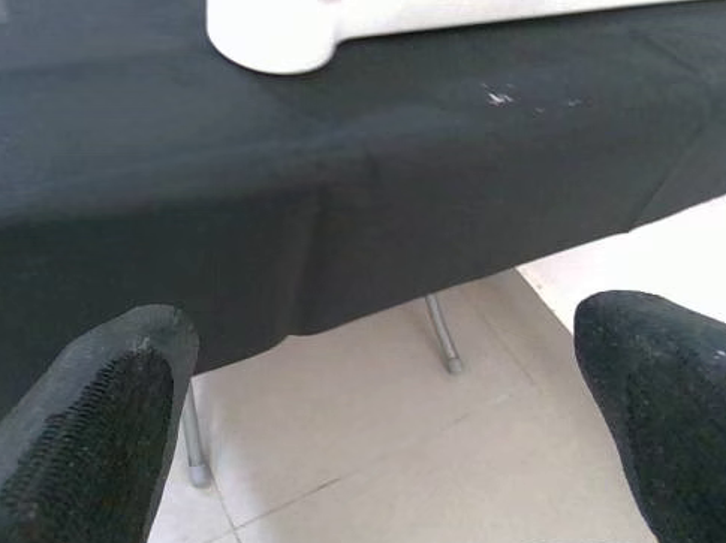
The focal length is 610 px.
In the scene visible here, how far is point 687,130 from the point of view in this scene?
15.44 inches

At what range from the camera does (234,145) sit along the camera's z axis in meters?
0.246

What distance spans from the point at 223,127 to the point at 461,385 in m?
0.887

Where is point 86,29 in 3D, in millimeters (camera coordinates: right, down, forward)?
(-126, -110, 269)

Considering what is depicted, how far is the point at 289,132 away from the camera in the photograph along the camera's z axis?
258 mm

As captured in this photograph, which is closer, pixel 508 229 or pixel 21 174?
pixel 21 174

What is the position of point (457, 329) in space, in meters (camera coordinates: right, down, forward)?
(0.174, 0.109, 1.136)

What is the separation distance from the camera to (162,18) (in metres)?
0.287

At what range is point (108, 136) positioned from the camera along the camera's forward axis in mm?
231

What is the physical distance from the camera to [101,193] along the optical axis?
0.218m

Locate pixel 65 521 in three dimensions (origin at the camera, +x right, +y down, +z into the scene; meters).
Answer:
(-0.030, 0.025, 0.062)

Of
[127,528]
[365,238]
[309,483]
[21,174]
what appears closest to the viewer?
[127,528]

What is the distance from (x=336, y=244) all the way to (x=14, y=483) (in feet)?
0.771

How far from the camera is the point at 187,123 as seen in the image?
24.6cm

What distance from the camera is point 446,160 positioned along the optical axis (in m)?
0.295

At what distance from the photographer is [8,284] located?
8.51 inches

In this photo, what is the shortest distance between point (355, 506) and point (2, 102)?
799 millimetres

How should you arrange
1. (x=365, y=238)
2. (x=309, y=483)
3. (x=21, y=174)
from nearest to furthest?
(x=21, y=174) < (x=365, y=238) < (x=309, y=483)

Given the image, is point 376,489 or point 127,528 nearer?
point 127,528

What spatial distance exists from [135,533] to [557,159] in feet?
1.030

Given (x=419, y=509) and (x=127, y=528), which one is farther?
(x=419, y=509)
